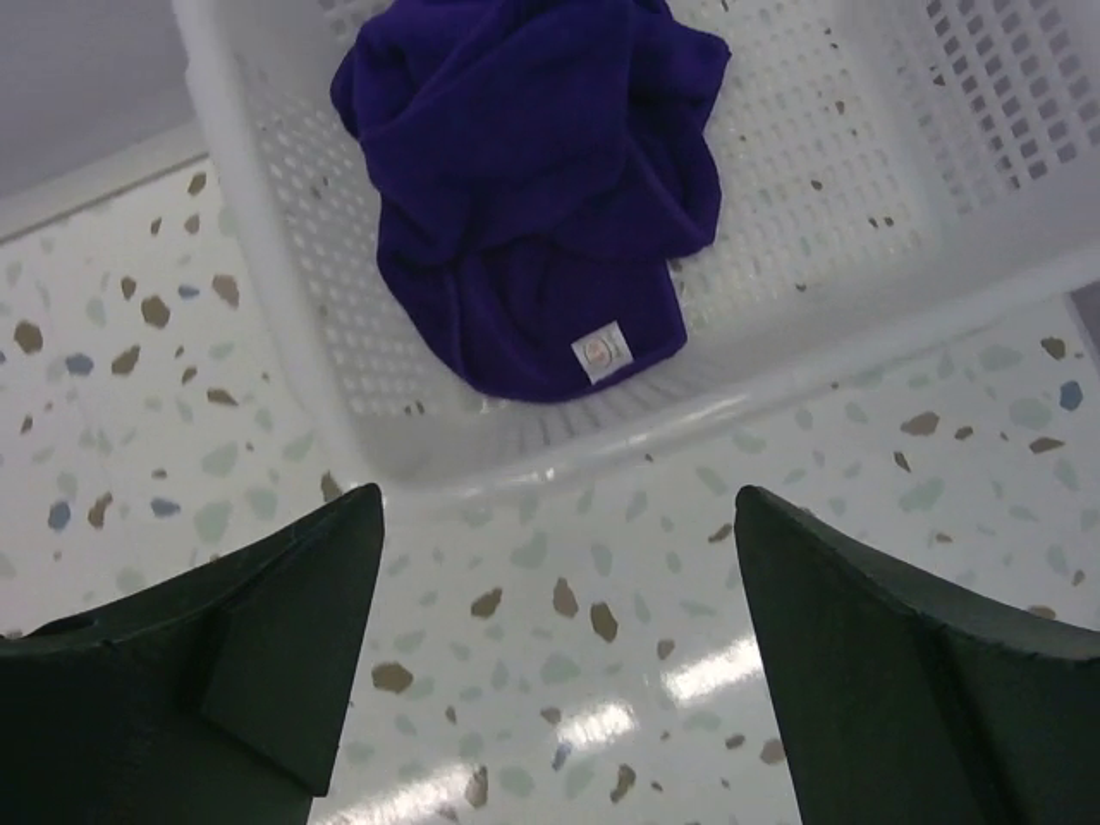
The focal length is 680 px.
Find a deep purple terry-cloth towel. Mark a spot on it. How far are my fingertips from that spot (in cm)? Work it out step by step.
Where the fingertips would meet: pixel (557, 504), depth ≈ 14.9 cm
Deep purple terry-cloth towel: pixel (528, 129), depth ≈ 28.4 cm
Forward = object depth - fingertip depth = 28.4 - 14.9 = 13.5 cm
Right of the fingertips ≈ -1.3 cm
Down from the fingertips ≈ -14.2 cm
Straight-line distance = sqrt(forward^2 + right^2 + down^2) = sqrt(13.5^2 + (-1.3)^2 + (-14.2)^2) = 19.6 cm
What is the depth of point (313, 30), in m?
0.307
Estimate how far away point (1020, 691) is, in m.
0.057
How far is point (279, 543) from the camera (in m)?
0.107
